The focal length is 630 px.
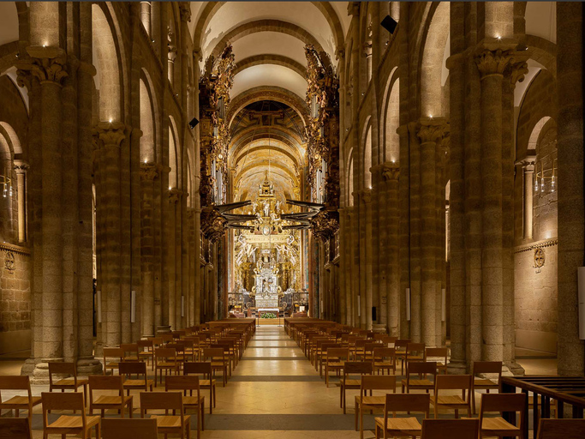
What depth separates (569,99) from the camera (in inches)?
341

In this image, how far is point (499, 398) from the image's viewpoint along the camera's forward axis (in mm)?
6498

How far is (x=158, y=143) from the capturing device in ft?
78.5

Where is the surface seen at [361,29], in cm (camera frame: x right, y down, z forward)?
(322, -880, 2943)

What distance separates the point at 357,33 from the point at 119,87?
1567cm

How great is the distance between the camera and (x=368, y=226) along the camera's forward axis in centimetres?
2839

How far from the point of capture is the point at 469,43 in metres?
13.0

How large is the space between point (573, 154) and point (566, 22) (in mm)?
1829

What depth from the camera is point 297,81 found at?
5211cm

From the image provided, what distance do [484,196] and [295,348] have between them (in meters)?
12.1

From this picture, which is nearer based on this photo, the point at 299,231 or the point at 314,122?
the point at 314,122

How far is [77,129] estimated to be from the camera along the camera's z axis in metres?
13.3

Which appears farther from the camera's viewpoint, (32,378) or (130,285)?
(130,285)

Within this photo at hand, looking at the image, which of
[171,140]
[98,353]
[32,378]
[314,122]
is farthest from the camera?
[314,122]

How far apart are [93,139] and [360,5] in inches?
638

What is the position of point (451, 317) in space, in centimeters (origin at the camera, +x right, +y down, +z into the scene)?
(327, 201, 1306)

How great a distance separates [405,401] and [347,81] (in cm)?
2947

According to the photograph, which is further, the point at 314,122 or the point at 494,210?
the point at 314,122

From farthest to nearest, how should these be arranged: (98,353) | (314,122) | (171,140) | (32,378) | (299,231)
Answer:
(299,231) > (314,122) > (171,140) > (98,353) > (32,378)

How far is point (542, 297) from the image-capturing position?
21.8m

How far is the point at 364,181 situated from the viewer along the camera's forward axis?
1131 inches

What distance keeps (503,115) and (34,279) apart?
397 inches

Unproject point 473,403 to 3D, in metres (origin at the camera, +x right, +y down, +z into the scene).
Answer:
(2.51, 2.56, 8.86)
